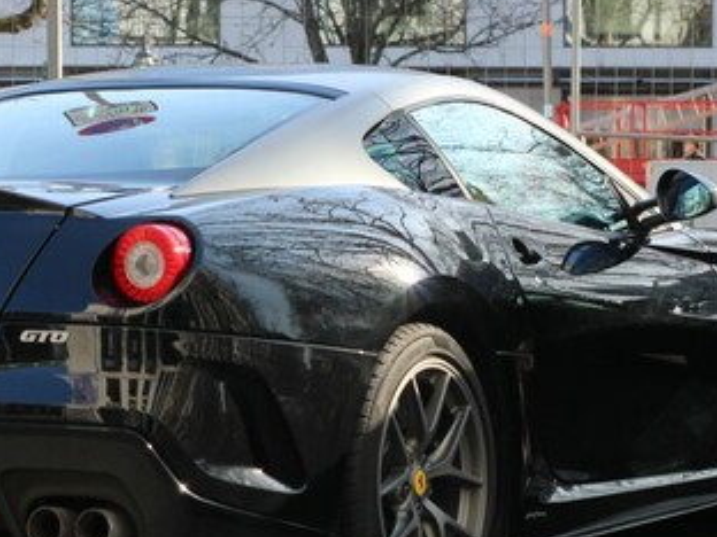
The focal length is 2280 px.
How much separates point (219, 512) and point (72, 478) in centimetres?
30

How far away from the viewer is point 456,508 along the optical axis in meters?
5.27

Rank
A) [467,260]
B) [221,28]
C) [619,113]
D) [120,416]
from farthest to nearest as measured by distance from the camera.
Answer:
1. [221,28]
2. [619,113]
3. [467,260]
4. [120,416]

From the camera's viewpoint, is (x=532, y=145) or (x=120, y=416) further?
(x=532, y=145)

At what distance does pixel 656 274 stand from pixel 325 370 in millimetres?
1680

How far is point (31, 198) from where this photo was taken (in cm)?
468

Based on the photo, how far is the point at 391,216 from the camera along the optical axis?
203 inches

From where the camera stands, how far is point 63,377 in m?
4.50

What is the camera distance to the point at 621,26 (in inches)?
576

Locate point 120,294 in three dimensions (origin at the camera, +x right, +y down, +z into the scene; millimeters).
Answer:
(-474, 53, 4527)

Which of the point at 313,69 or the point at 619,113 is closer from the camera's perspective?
the point at 313,69

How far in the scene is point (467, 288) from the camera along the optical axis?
5.29 m

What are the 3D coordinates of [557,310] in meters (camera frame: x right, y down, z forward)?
(0.49, 0.10, 5.65)

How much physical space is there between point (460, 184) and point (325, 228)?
77cm

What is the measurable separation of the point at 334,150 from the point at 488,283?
1.62 feet

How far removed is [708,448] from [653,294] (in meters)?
0.51

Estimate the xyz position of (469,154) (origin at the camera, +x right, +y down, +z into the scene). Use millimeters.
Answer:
(282, -288, 5787)

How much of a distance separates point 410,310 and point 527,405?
0.58m

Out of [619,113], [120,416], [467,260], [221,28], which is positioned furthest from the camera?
[221,28]

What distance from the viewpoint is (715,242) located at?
6663 mm

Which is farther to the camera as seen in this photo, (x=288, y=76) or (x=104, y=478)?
(x=288, y=76)

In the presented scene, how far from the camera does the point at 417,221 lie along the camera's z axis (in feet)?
17.2

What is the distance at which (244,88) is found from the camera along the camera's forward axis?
5606 millimetres
